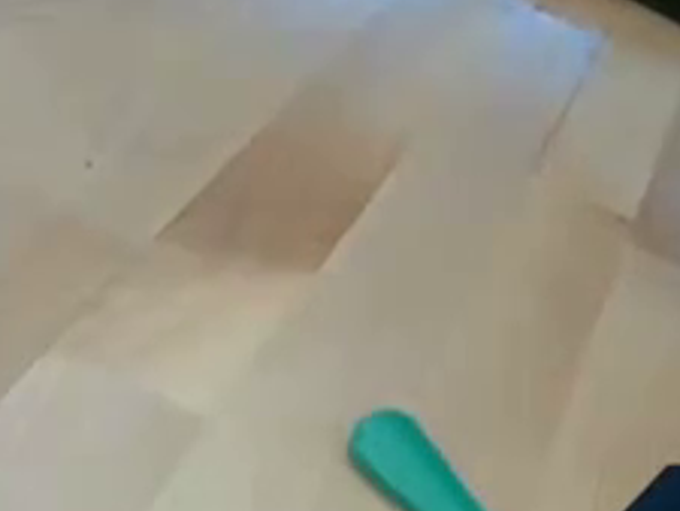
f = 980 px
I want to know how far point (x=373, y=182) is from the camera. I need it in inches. 14.7 inches
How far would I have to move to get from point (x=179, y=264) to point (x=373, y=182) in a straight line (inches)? 3.2 inches
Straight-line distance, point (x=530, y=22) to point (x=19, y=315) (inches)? 11.4 inches
